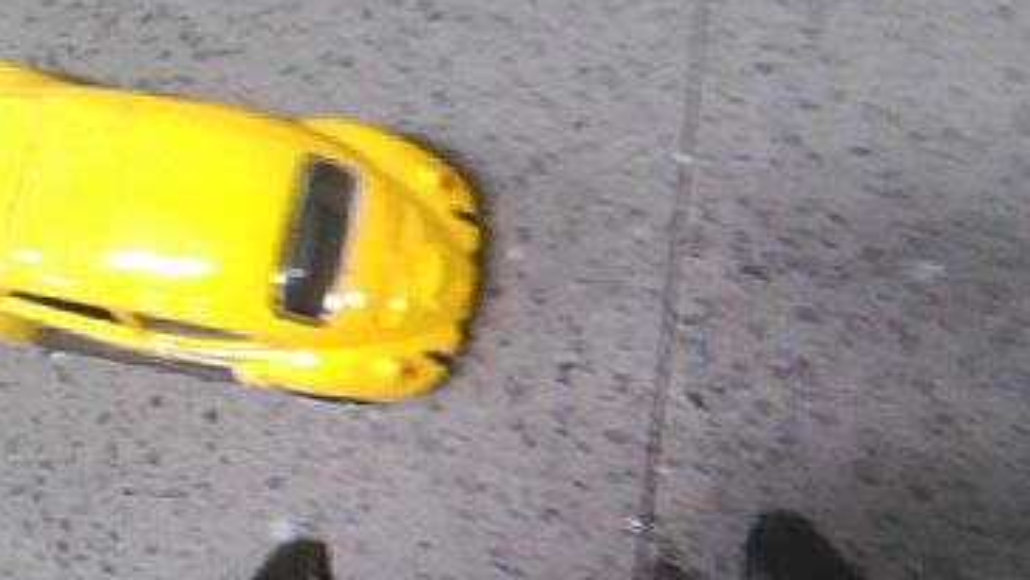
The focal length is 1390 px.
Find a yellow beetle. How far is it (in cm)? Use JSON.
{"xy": [60, 213], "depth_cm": 22.0}
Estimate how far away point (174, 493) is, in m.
0.244
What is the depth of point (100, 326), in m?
0.227
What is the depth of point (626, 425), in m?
0.238
